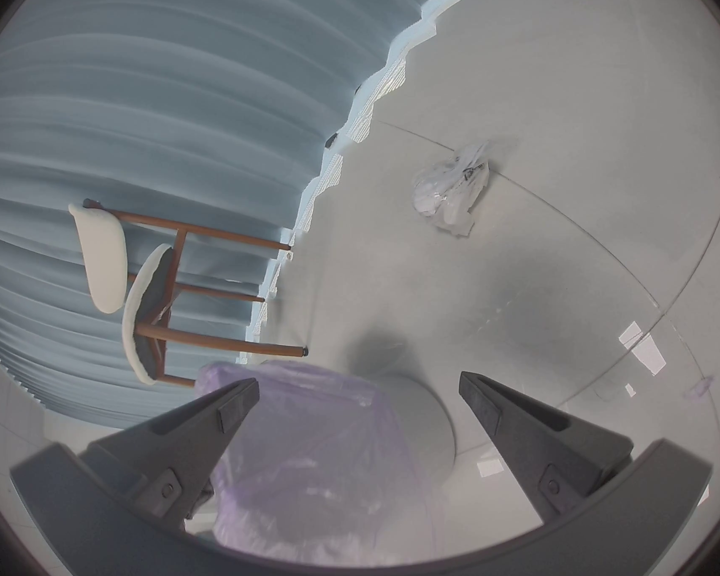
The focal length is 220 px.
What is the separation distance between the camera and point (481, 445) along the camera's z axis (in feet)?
0.65

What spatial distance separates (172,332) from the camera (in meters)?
0.39

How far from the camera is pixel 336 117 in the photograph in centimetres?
50.8

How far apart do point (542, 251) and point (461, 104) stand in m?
0.28

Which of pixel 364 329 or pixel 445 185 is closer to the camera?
pixel 445 185

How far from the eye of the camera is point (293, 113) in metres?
0.50

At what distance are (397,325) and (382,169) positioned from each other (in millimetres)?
318

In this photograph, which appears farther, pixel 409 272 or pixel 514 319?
pixel 409 272

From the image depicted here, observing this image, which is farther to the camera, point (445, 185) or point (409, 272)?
point (409, 272)

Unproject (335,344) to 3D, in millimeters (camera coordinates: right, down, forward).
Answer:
(-52, 120, 460)

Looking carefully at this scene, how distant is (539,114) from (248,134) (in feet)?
2.09

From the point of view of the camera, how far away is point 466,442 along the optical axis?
8.40 inches

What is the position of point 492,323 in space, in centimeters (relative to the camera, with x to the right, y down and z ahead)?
(14.7, 4.1, 21.9)

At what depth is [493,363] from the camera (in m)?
0.21

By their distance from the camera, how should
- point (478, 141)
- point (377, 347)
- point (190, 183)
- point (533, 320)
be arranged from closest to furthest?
1. point (533, 320)
2. point (478, 141)
3. point (377, 347)
4. point (190, 183)

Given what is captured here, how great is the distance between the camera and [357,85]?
50.4cm

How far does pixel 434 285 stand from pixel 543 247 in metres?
0.14

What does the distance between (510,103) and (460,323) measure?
1.027 ft

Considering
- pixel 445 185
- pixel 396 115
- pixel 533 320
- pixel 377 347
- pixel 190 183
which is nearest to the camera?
pixel 533 320

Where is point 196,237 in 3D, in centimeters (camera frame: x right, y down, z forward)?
(-55.7, -16.5, 62.9)

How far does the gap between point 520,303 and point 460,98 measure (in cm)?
34.6

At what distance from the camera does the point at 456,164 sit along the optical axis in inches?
8.60

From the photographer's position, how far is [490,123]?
0.23 m
